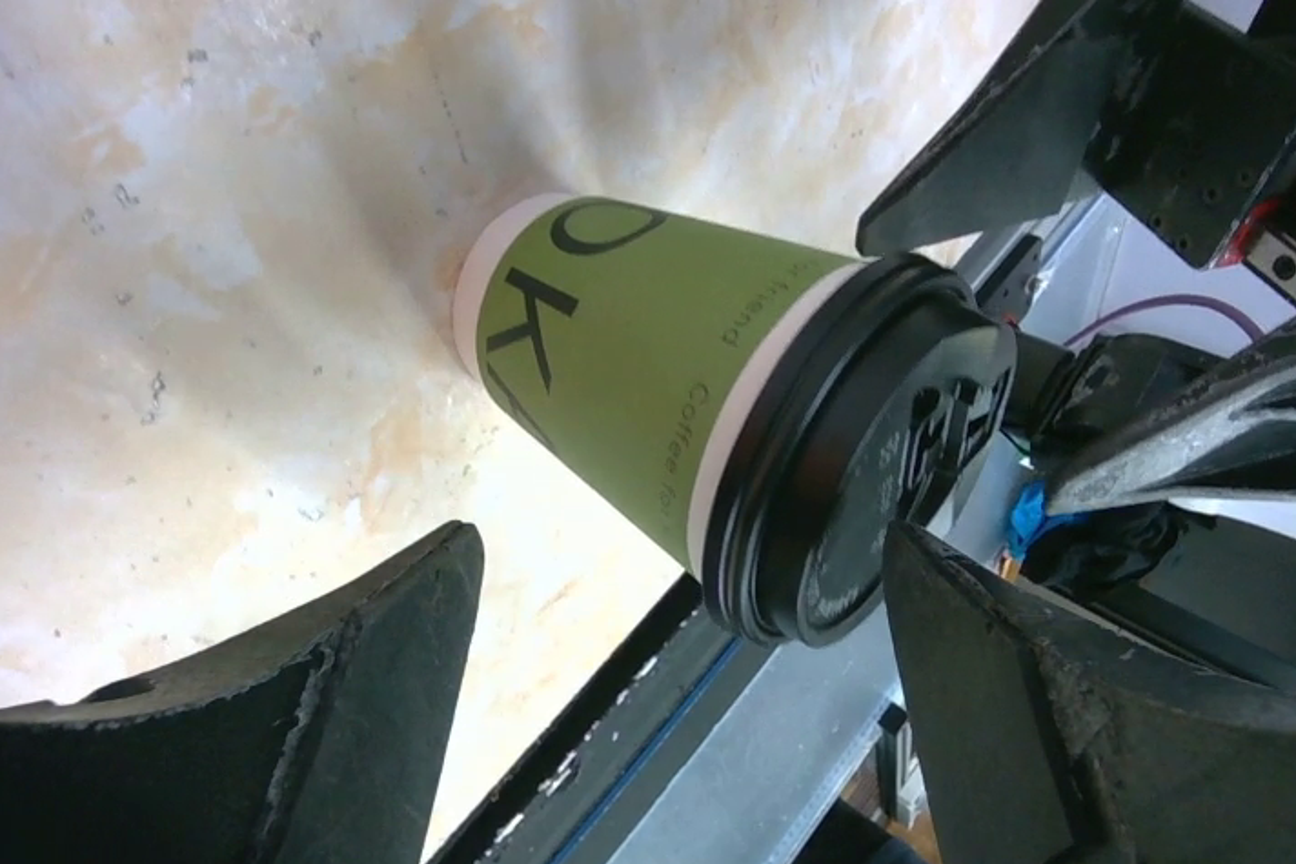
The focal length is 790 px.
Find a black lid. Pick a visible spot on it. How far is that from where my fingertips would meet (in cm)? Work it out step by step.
Where the fingertips would meet: pixel (679, 539), depth ~ 14.9 cm
Black lid: pixel (872, 419), depth ~ 13.6 cm
Ahead = object depth - fingertip depth = 13.6 - 14.9 = -1.3 cm
Right of the fingertips ~ 3.3 cm
Down from the fingertips ~ -2.2 cm
Straight-line distance = sqrt(ahead**2 + right**2 + down**2) = sqrt((-1.3)**2 + 3.3**2 + (-2.2)**2) = 4.2 cm
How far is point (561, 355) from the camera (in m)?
0.173
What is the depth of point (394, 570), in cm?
11.5
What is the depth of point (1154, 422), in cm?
14.0
